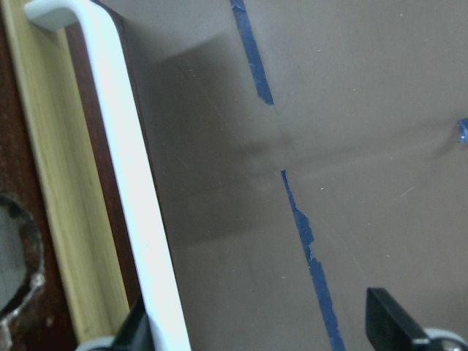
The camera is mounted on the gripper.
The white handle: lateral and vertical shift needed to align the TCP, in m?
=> Roughly 0.094 meters to the left and 0.130 meters up.
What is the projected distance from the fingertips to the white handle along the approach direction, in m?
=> That'd be 0.006 meters.
